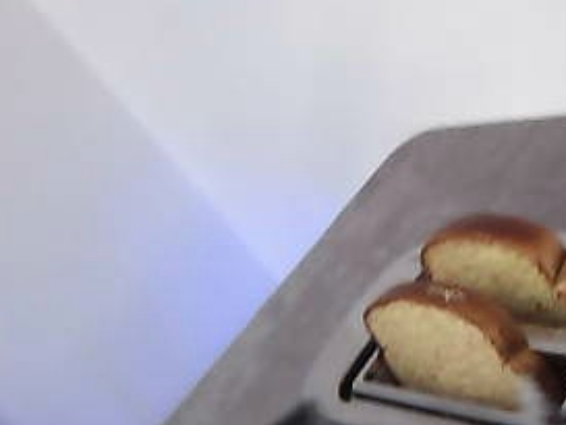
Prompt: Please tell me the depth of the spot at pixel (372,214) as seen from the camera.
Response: I'd say 1104 millimetres.

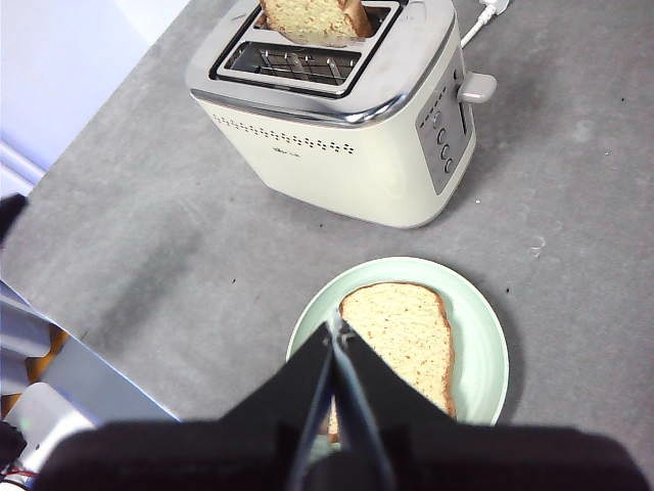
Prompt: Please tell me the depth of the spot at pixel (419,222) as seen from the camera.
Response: I'd say 468 millimetres.

